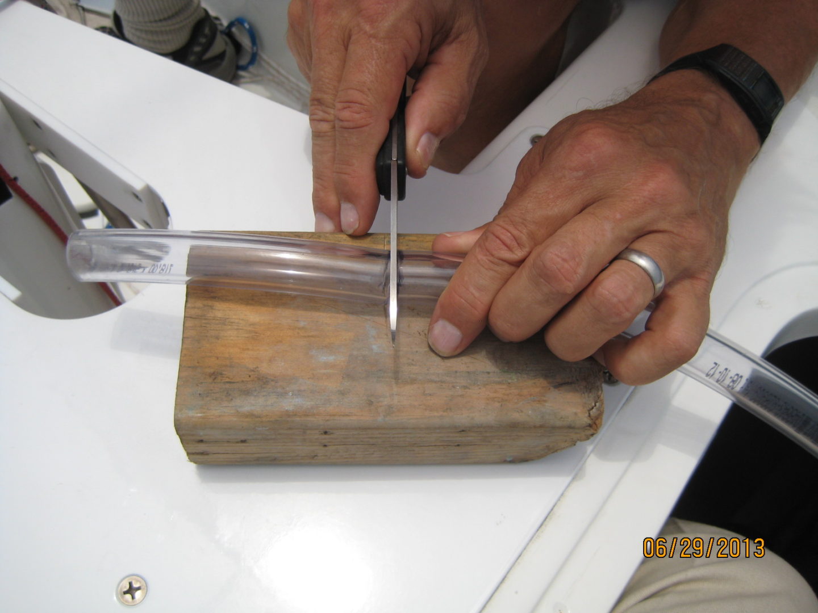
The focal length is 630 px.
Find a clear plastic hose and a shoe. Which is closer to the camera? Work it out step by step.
Clear plastic hose: at (256, 262), depth ≈ 24.1 cm
Shoe: at (199, 48), depth ≈ 51.9 cm
Compare the depths: 24.1 < 51.9
Answer: clear plastic hose
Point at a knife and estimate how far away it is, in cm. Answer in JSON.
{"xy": [394, 193], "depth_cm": 25.3}
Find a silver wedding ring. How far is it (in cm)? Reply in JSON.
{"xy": [646, 267], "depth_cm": 22.4}
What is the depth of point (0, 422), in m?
0.25
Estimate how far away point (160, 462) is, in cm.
24.4
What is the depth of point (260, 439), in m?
0.23
